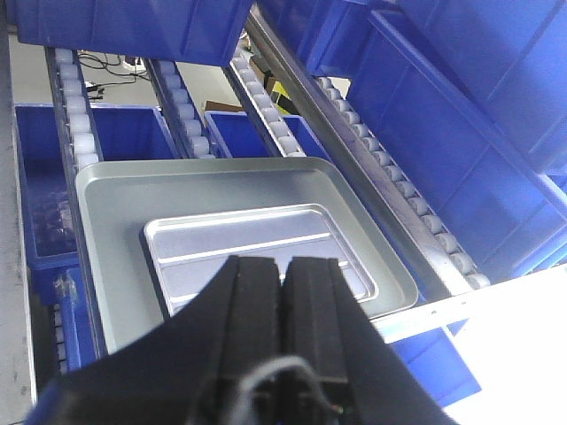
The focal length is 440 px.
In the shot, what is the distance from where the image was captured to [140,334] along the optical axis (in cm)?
33.8

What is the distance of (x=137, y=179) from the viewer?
48.2 cm

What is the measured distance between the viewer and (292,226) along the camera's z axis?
519 millimetres

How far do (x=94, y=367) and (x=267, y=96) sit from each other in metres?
0.675

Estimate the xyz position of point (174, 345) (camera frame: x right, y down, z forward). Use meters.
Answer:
(-0.016, 0.025, 0.072)

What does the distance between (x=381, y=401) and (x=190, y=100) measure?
0.623 metres

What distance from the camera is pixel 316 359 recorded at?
0.074 m

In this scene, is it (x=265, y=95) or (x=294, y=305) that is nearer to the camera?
(x=294, y=305)

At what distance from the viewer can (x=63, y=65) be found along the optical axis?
1.954 ft

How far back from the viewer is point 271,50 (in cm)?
78.8

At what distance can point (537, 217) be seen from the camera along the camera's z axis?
21.10 inches

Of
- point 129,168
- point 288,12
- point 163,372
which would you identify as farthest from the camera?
point 288,12

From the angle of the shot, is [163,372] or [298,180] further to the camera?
[298,180]

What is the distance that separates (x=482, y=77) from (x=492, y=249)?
0.229 m

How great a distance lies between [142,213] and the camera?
1.464 ft

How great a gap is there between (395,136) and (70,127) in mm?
475

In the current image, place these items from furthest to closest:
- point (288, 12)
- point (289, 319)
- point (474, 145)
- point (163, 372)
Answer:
point (288, 12) → point (474, 145) → point (289, 319) → point (163, 372)

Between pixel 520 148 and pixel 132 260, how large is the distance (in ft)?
1.539

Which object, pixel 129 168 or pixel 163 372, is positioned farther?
pixel 129 168

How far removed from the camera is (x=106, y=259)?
0.389m

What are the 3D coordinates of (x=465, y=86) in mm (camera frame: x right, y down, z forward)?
(270, -148, 614)

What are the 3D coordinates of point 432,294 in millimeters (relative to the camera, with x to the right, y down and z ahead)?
(193, 124, 528)

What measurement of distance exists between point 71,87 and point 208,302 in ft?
1.839
